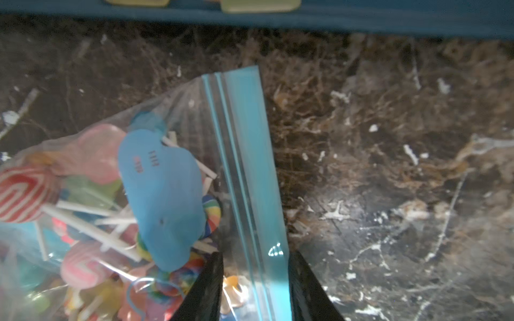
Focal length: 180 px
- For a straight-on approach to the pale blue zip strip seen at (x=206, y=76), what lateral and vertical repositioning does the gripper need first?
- Shift 2.1cm to the left and 8.3cm up.
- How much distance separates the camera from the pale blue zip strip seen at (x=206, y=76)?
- I'd say 8.0cm.
